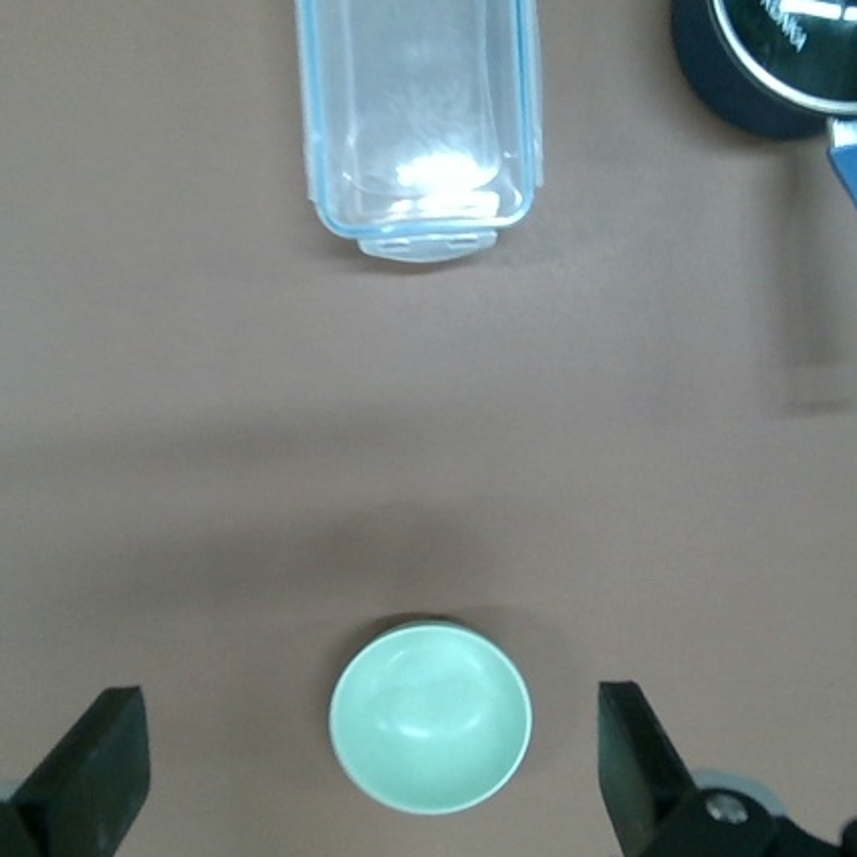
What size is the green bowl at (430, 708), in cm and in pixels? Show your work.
Actual size ≈ 13.4 cm
Opposite edges: (361, 650), (499, 789)
Size in the image = √((499 − 361)² + (789 − 650)²) = 196 px
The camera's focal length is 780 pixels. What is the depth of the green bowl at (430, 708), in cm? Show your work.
Depth = focal length × actual size ÷ size in the image = 780 × 13.4 ÷ 196 = 53.3 cm
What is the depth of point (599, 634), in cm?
56.9
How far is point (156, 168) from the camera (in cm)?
53.1
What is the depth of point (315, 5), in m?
0.467
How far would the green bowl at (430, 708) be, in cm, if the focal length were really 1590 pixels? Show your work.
Depth = focal length × actual size ÷ size in the image = 1590 × 13.4 ÷ 196 = 108.7 cm
